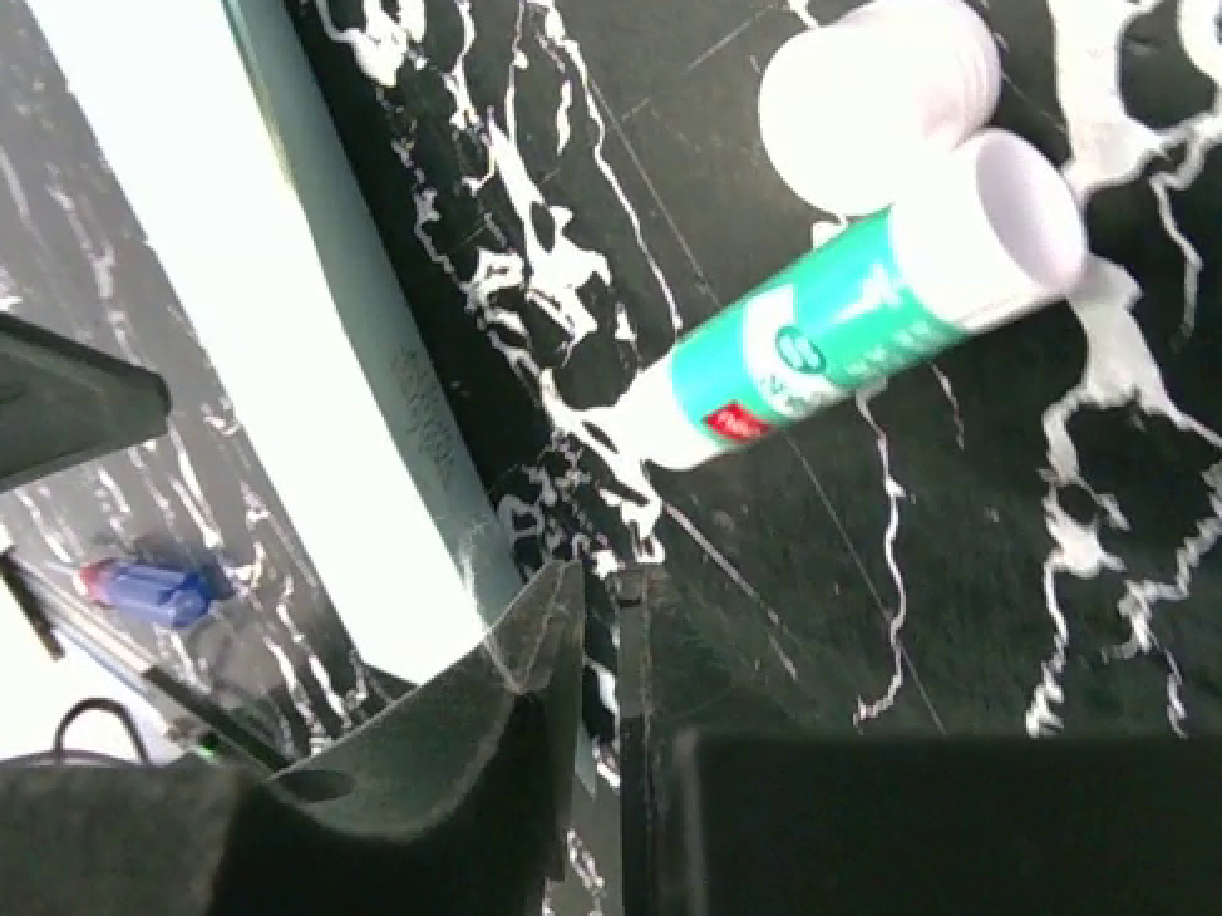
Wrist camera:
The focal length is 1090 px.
Prompt: What's the range from the camera to the green-and-white glue stick? Use a full sentence.
Response: From where the picture was taken, the green-and-white glue stick is about 118 mm away.

Prompt: Grasp planning: width of the green-and-white glue stick? Use a full sentence.
Response: The true width of the green-and-white glue stick is 18 mm.

